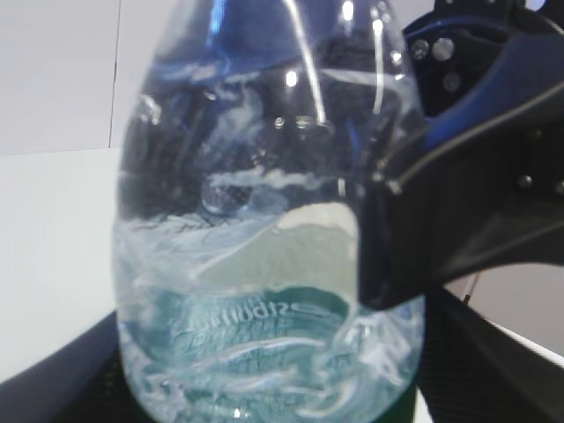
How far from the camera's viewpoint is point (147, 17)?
1004mm

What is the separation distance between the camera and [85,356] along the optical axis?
79 mm

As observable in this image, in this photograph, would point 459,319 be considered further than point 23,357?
No

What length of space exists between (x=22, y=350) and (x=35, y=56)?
25.15 inches

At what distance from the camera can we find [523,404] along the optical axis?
2.68 inches

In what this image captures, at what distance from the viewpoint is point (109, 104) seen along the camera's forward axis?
1.022 meters

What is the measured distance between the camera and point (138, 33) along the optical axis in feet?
3.291

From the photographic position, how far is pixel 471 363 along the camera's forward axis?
86 mm

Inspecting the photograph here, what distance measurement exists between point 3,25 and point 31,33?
0.164 feet

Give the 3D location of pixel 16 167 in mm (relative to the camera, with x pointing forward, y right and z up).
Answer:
(834, -508, 55)

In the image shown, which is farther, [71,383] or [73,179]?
[73,179]

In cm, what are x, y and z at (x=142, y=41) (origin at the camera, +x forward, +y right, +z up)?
(102.1, -32.8, 36.3)

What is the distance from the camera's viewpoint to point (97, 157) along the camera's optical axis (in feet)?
3.226

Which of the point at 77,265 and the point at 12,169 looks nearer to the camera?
the point at 77,265

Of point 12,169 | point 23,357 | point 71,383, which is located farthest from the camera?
point 12,169

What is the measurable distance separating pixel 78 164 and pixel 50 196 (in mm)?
179

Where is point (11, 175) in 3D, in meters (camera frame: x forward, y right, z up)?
(0.801, -0.497, 0.039)

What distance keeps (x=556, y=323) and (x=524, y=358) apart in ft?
5.824

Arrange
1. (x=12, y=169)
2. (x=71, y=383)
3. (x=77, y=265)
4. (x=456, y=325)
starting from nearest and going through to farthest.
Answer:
1. (x=71, y=383)
2. (x=456, y=325)
3. (x=77, y=265)
4. (x=12, y=169)

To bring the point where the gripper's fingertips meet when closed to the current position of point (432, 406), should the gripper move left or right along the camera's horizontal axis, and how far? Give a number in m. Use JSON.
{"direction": "right", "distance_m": 0.033}

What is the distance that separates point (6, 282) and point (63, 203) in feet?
0.789

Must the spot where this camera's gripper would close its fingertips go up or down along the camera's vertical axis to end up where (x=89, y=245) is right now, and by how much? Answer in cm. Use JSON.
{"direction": "down", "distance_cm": 3.6}

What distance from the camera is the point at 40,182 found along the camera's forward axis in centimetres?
80.1

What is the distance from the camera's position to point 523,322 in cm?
160.7

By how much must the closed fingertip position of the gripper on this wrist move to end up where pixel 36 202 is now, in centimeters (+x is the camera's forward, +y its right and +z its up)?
(60.8, -41.2, 2.7)

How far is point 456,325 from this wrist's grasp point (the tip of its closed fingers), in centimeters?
4.4

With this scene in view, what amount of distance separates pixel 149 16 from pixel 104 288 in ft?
2.306
